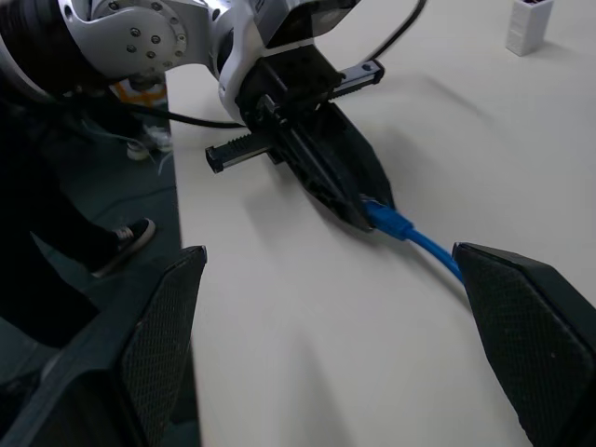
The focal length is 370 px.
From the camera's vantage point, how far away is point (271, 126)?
7.80 inches

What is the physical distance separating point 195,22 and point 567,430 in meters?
0.248

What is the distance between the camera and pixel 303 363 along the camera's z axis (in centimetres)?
17.3

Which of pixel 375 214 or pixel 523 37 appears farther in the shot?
pixel 523 37

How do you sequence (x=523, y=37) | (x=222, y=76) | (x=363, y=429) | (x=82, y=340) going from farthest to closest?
(x=523, y=37) → (x=222, y=76) → (x=363, y=429) → (x=82, y=340)

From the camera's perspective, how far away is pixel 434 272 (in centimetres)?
18.6

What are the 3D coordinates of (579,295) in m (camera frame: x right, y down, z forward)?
(0.054, 0.014, 0.069)

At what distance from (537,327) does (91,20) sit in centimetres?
25.2

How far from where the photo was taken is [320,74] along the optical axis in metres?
0.190

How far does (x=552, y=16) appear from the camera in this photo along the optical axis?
1.002ft

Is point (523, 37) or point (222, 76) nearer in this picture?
point (222, 76)

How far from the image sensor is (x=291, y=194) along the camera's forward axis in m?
0.242

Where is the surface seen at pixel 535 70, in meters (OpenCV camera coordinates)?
(0.179, -0.114, 0.269)

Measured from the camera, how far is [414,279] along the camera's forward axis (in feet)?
0.609

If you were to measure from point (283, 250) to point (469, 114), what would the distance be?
0.164 meters

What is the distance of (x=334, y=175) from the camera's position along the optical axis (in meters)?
0.187

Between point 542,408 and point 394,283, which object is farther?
point 394,283

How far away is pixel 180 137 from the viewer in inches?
12.07

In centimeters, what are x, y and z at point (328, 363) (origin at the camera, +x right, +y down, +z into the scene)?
(1.6, 6.5, 17.1)

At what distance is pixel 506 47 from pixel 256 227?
0.249 metres

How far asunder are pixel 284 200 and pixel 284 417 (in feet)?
0.419

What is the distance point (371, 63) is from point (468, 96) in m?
0.094

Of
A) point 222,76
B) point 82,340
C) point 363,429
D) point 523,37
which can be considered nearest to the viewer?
point 82,340
